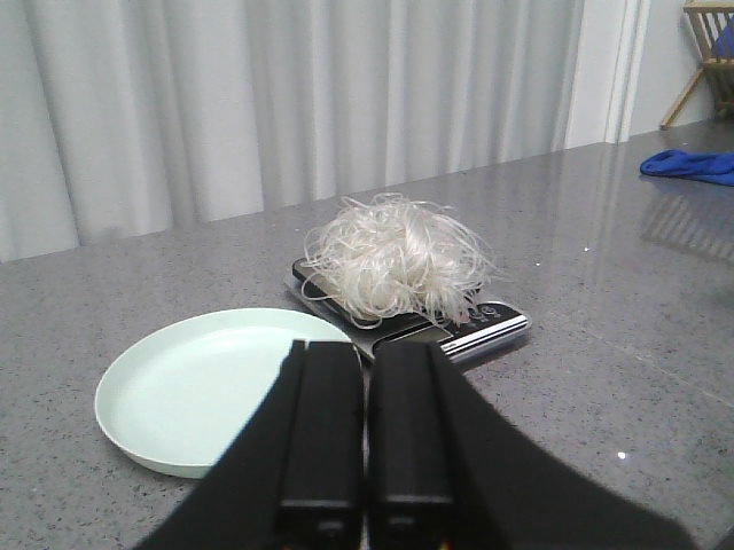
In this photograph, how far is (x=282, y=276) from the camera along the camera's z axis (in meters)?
0.604

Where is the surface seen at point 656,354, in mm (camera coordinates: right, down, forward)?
(234, 85, 460)

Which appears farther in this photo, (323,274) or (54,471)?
(323,274)

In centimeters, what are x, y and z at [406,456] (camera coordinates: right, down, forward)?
(0.6, 3.1, 8.3)

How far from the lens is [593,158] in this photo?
1.070 m

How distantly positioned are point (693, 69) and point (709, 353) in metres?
1.058

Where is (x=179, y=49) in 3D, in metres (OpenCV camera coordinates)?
(-0.234, -0.248, 0.702)

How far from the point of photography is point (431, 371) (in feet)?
0.344

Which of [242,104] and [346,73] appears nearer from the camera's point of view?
[242,104]

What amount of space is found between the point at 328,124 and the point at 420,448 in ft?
2.541

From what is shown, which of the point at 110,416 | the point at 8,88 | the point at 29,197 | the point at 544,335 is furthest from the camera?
the point at 29,197

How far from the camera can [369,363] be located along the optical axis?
430mm

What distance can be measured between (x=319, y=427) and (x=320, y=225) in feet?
2.194

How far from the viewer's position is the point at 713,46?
1.253m

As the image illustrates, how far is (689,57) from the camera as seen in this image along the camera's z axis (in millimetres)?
1257

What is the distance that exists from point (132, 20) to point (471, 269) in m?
0.482

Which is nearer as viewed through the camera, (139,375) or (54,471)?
(54,471)

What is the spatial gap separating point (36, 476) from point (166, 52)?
1.715 feet

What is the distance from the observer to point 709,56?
4.150 ft

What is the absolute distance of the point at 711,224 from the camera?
2.427 ft

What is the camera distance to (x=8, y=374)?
0.445 meters

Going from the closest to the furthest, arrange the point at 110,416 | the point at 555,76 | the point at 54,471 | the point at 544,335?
1. the point at 54,471
2. the point at 110,416
3. the point at 544,335
4. the point at 555,76

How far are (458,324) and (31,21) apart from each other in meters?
0.541
